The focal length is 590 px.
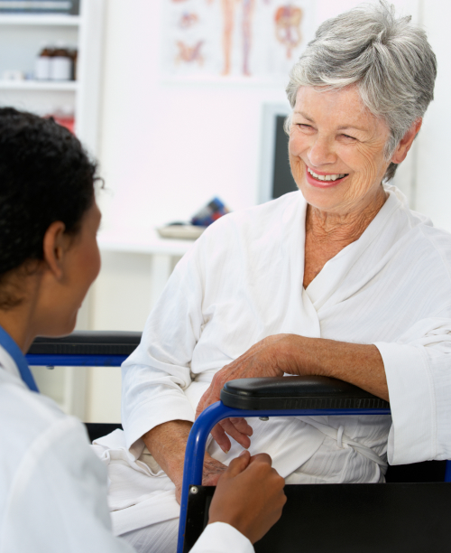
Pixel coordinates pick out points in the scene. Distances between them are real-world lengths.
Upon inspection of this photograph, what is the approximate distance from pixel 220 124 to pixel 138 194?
636 millimetres

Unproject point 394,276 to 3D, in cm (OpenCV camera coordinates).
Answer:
(36, 0, 127)

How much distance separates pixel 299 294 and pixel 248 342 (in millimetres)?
154

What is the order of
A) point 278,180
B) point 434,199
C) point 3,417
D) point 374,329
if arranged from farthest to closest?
point 278,180 > point 434,199 > point 374,329 > point 3,417

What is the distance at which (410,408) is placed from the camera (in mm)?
1046

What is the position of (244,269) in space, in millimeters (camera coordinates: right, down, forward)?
(44, -16, 1346)

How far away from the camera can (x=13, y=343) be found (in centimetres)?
66

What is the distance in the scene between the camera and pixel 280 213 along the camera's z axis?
1453mm

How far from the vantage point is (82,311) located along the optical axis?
3064 mm

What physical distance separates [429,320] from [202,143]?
2.47m

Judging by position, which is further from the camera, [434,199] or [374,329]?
[434,199]

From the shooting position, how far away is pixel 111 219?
3534 mm

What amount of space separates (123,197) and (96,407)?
122cm

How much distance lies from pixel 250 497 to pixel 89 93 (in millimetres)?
2860

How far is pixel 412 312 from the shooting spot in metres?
1.23

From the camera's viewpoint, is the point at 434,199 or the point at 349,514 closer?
the point at 349,514

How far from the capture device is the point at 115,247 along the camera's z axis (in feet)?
9.14

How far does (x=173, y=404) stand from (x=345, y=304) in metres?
0.42

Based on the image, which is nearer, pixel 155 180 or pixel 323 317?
pixel 323 317

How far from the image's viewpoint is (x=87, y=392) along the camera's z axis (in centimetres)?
329

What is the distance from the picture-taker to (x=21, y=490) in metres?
0.53

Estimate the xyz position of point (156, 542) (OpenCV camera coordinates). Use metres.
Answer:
(-0.13, 0.48, 1.08)

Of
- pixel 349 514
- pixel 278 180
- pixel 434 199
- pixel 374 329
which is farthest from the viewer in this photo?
pixel 278 180
